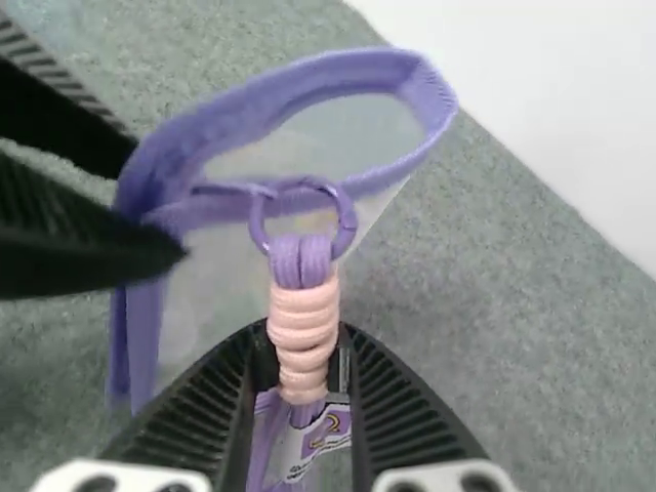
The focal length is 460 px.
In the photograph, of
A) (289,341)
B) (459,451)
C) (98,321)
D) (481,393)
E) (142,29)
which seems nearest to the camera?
(459,451)

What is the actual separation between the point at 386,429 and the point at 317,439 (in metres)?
0.057

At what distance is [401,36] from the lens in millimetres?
509

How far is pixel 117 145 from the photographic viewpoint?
114 mm

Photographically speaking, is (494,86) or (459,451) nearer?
(459,451)

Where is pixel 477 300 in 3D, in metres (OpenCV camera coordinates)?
(0.116, 0.045, 0.385)

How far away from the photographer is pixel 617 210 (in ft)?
1.519

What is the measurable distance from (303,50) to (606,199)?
0.338m

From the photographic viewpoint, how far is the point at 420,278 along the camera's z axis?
37.8 cm

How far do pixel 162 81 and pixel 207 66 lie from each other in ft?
0.149

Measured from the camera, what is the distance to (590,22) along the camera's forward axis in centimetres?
39.2

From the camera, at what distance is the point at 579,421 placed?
36.0 centimetres

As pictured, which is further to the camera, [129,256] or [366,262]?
[366,262]

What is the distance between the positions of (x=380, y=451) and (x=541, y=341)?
1.134 ft

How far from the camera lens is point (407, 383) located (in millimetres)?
100

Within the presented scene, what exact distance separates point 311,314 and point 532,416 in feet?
1.006

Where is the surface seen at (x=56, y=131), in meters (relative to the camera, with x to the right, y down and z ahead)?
(-0.065, -0.027, 0.107)

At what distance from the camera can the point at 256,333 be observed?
116 mm

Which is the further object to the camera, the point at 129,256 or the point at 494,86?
the point at 494,86

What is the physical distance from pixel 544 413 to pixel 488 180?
0.219 metres

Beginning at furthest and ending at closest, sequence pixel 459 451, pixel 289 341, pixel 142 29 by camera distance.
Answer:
pixel 142 29
pixel 289 341
pixel 459 451

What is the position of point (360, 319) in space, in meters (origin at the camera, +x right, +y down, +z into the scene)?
(0.017, 0.054, 0.344)

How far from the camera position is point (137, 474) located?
7.0 cm
